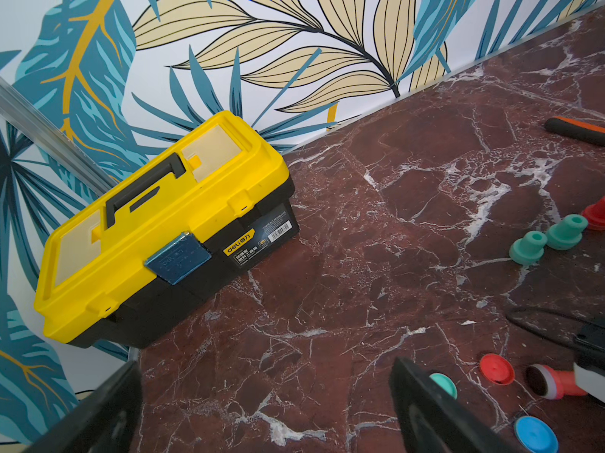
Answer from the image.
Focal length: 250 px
What would you say the width of the yellow toolbox is?
a: 37.1 centimetres b: 21.6 centimetres c: 63.7 centimetres
b: 21.6 centimetres
How big is the yellow toolbox along its longest side?
a: 35.2 centimetres b: 119.5 centimetres c: 64.9 centimetres d: 220.3 centimetres
a: 35.2 centimetres
How far into the scene is the yellow toolbox, counting from the camera?
a: 31.4 centimetres b: 56.2 centimetres c: 9.8 centimetres d: 17.6 centimetres
a: 31.4 centimetres
What distance separates the red cap seen at [495, 367] from the camera?
a: 9.5 centimetres b: 15.8 centimetres c: 26.2 centimetres
c: 26.2 centimetres
